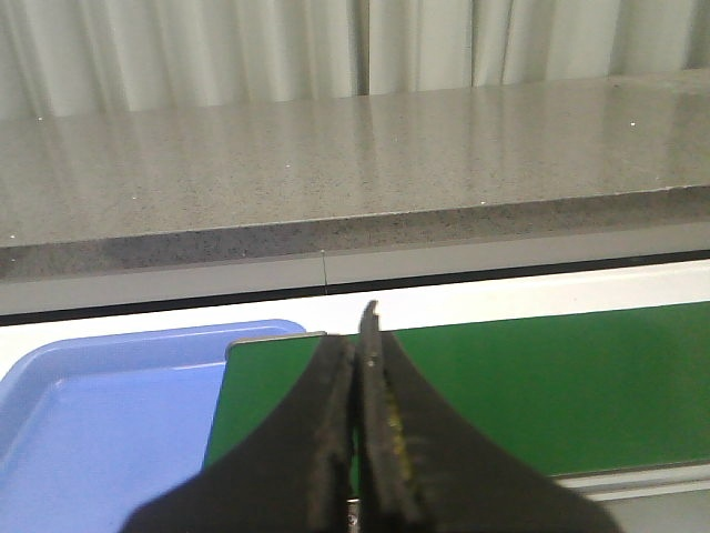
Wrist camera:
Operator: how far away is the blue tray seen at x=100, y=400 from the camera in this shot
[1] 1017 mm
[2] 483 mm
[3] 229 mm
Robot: [2]
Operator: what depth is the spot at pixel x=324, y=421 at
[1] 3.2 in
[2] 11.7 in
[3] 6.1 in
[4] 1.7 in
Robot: [1]
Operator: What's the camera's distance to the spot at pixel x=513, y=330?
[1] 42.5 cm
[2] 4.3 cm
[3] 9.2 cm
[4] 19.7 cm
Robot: [1]
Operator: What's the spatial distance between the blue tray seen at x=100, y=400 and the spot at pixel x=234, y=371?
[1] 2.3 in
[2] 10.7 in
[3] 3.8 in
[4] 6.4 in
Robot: [4]
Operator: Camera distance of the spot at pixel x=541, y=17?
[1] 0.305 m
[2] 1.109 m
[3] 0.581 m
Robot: [2]
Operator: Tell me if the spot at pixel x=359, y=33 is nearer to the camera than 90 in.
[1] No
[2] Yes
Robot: [2]
